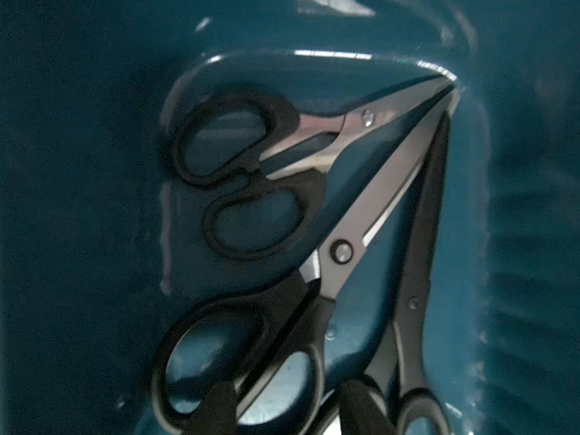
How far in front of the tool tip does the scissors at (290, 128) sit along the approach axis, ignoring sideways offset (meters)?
Approximately 0.060 meters
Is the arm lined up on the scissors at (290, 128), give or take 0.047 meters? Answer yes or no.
No
